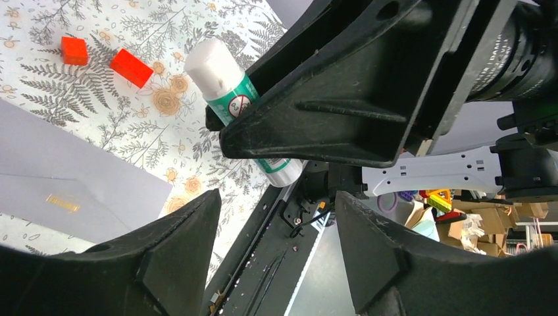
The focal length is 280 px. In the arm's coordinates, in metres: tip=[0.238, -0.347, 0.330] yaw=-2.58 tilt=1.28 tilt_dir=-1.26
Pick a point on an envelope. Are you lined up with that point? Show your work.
Envelope: pixel (56, 167)
Where the gripper would land if lowered straight down: (128, 228)
Offset right in the image ≈ -0.092 m
Offset up in the image ≈ 0.068 m
Image right, in the arm's axes = (cos(yaw), sin(yaw)) = (cos(-2.58), sin(-2.58)) = (-0.846, -0.533)
Image up, in the arm's axes = (-sin(yaw), cos(yaw)) = (0.533, -0.846)
Move = offset right × image right + offset up × image up = -0.092 × (-0.846, -0.533) + 0.068 × (0.533, -0.846) = (0.114, -0.008) m
Goal = tip + move = (0.238, -0.347) + (0.114, -0.008) = (0.352, -0.355) m
Distance to move = √(0.114² + (-0.008)²) = 0.114 m
Lined up (within 0.02 m)? 0.114 ≥ 0.02, so no
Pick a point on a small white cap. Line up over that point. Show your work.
Small white cap: pixel (214, 70)
Where the gripper would land if lowered straight down: (128, 228)
Offset right in the image ≈ -0.056 m, after correcting for the viewing angle (in raw pixels, the point is right of the landing spot)
Offset up in the image ≈ 0.033 m
Image right, in the arm's axes = (cos(yaw), sin(yaw)) = (cos(-2.58), sin(-2.58)) = (-0.846, -0.533)
Image up, in the arm's axes = (-sin(yaw), cos(yaw)) = (0.533, -0.846)
Move = offset right × image right + offset up × image up = -0.056 × (-0.846, -0.533) + 0.033 × (0.533, -0.846) = (0.065, 0.002) m
Goal = tip + move = (0.238, -0.347) + (0.065, 0.002) = (0.303, -0.345) m
Distance to move = √(0.065² + 0.002²) = 0.065 m
Already lined up (within 0.02 m)? 0.065 ≥ 0.02, so no
